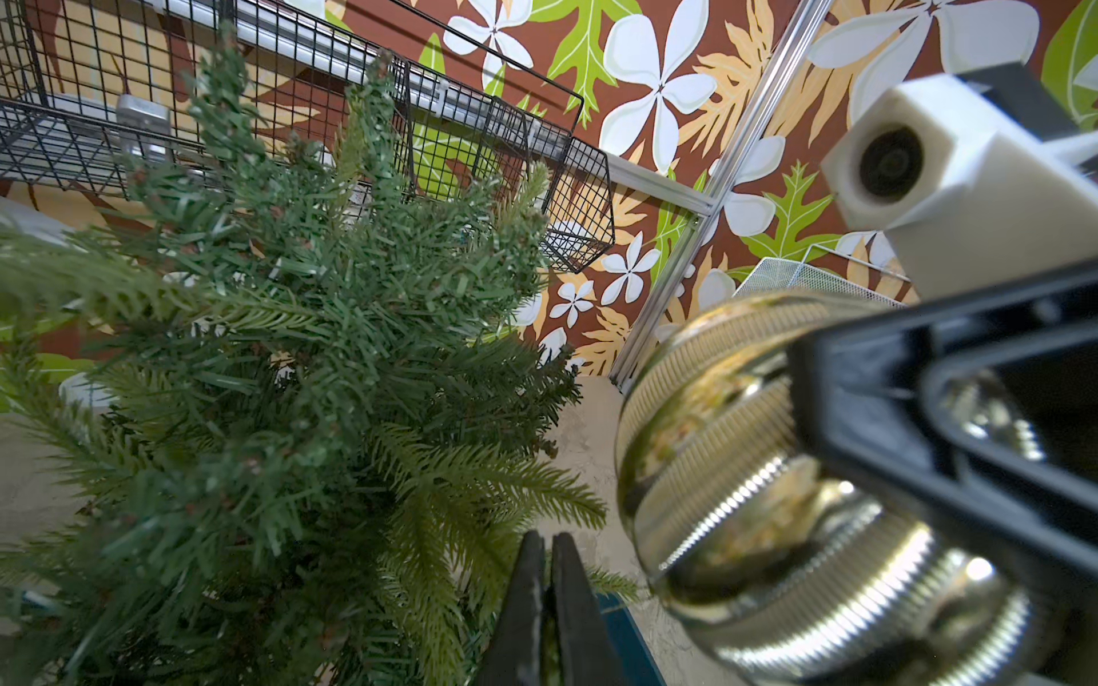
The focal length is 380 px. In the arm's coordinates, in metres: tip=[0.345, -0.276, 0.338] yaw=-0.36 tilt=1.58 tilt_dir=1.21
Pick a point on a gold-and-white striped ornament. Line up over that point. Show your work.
Gold-and-white striped ornament: at (742, 475)
Spot straight below the gripper: (547, 555)
Gap right in the picture ~ 0.011 m
Gap up in the picture ~ -0.019 m, ignoring height (the point only appears above the landing spot because of the viewpoint)
Picture right, in the arm's axes = (cos(yaw), sin(yaw)) = (cos(-0.36), sin(-0.36)) = (0.936, -0.352)
Picture up, in the arm's axes = (-sin(yaw), cos(yaw)) = (0.352, 0.936)
Move = gap right * picture right + gap up * picture up = 0.011 * (0.936, -0.352) + (-0.019) * (0.352, 0.936) = (0.004, -0.022) m
Target = tip + move = (0.345, -0.276) + (0.004, -0.022) = (0.349, -0.298) m
Length of the move = sqrt(0.004**2 + (-0.022)**2) = 0.022 m
Lined up to begin with (within 0.02 m)? 0.022 >= 0.02, so no
